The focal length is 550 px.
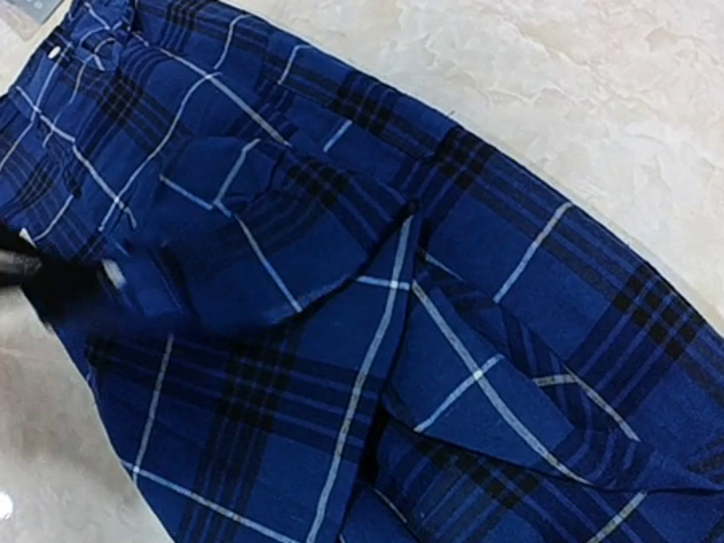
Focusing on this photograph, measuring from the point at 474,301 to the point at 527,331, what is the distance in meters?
0.028

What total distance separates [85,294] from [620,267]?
0.222 m

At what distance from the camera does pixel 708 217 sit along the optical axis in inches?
9.00

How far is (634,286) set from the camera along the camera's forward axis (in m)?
0.212

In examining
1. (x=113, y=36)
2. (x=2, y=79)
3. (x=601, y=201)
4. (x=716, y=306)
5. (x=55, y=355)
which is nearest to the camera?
(x=716, y=306)

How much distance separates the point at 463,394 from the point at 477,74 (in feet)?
0.587

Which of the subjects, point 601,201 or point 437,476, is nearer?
point 437,476

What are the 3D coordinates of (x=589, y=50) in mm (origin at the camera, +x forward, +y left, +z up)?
(274, -128, 125)

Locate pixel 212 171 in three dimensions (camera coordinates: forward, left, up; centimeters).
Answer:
(29.0, 8.1, 5.6)

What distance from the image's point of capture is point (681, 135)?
9.60 inches

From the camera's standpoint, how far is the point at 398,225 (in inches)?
9.95

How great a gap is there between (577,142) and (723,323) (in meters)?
0.115

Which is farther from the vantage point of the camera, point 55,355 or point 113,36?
point 113,36

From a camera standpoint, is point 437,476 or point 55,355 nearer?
point 437,476

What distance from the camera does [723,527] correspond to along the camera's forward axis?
0.170 m

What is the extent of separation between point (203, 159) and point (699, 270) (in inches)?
10.38

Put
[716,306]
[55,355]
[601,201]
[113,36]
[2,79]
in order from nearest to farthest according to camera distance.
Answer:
[716,306] → [601,201] → [55,355] → [113,36] → [2,79]

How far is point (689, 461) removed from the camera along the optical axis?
18.7 centimetres

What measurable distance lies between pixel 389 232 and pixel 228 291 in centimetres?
8.2

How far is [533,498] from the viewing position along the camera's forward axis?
20.6 centimetres

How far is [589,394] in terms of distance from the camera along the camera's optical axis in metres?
0.220

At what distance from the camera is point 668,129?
247 millimetres

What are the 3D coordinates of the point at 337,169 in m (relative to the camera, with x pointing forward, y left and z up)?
(0.264, 0.012, 0.050)
